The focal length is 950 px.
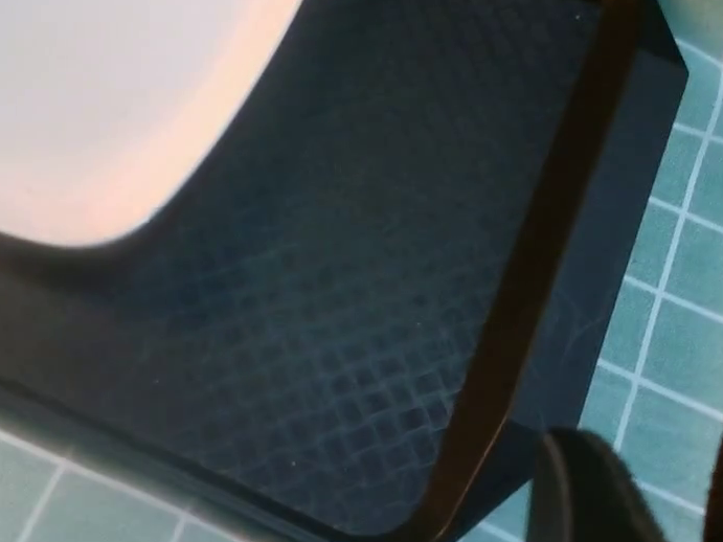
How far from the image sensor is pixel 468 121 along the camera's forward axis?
0.41 metres

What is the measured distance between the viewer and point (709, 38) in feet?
1.48

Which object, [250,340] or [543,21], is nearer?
[250,340]

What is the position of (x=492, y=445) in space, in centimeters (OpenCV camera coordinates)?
(4.6, 6.2, 34.2)

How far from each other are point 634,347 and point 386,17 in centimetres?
17.7

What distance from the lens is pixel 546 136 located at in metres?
0.41

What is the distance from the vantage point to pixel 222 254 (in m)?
0.37

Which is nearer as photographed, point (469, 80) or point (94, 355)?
point (94, 355)

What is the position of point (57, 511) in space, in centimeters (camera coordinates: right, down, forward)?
(-10.8, 8.5, 33.5)

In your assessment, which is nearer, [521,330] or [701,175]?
[521,330]

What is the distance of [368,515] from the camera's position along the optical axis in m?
0.35

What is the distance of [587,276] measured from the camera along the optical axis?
0.36 meters

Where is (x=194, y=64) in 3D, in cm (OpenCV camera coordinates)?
(-6.8, -8.4, 38.2)

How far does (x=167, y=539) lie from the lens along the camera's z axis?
13.37 inches

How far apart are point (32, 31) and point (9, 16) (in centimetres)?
1.2

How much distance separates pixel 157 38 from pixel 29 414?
15.9 centimetres

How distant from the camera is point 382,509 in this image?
35.4 centimetres

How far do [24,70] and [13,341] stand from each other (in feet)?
0.36

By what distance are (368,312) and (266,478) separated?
76mm

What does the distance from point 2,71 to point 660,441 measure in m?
0.30

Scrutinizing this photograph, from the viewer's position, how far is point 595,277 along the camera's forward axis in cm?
36.6
